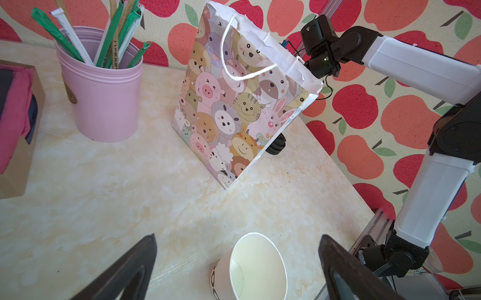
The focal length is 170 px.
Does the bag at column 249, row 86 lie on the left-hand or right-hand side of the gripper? right
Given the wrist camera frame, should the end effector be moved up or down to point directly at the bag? up
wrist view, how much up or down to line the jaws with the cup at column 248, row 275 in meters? down: 0.255
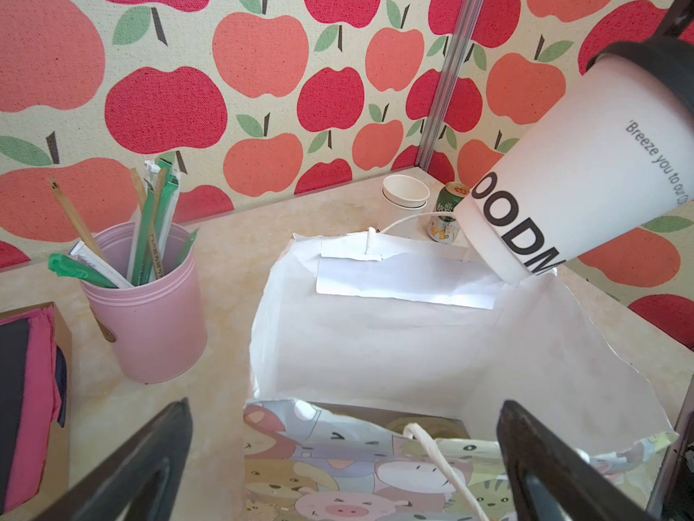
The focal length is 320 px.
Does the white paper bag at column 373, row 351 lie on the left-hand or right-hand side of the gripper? right
